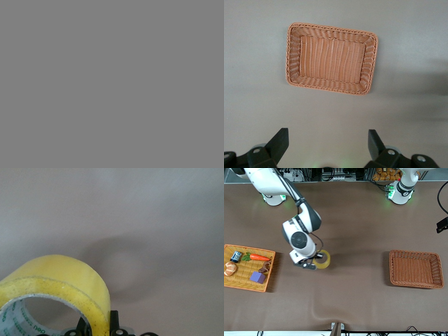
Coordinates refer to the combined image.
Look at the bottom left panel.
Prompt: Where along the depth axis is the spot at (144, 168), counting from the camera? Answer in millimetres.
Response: Approx. 249 millimetres.

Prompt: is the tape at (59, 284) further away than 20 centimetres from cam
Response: No.

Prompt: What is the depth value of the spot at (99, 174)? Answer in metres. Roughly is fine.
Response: Approx. 0.25 metres.

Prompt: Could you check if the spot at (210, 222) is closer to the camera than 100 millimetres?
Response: No.

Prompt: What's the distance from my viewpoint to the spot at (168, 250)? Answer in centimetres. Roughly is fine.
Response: Approx. 27 centimetres.

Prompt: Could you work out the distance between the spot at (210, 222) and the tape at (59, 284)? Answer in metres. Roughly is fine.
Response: Approx. 0.26 metres.

